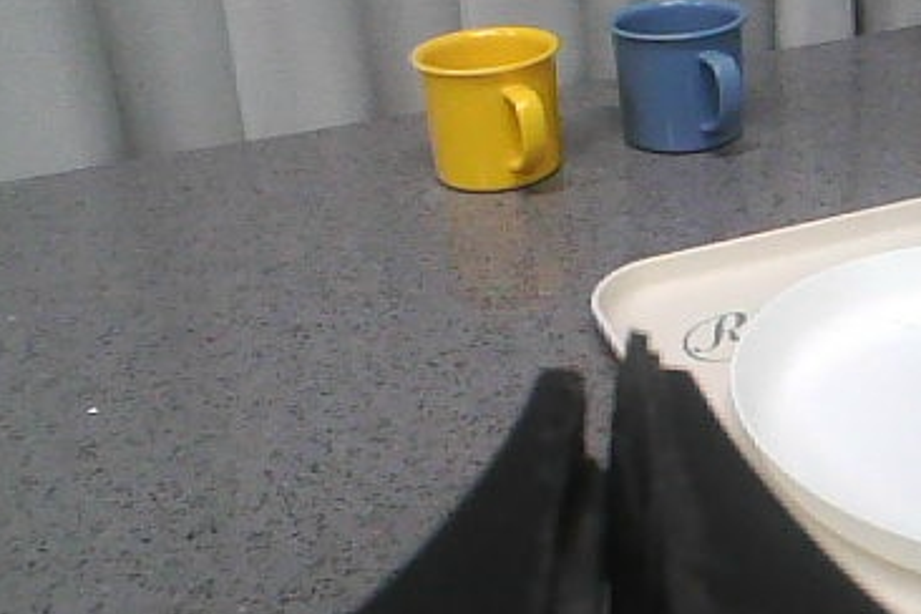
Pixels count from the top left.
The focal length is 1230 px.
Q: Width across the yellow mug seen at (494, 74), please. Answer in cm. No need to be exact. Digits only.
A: 7
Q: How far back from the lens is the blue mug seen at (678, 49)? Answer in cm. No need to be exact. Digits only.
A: 64
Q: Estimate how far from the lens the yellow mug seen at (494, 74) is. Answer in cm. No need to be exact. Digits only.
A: 60
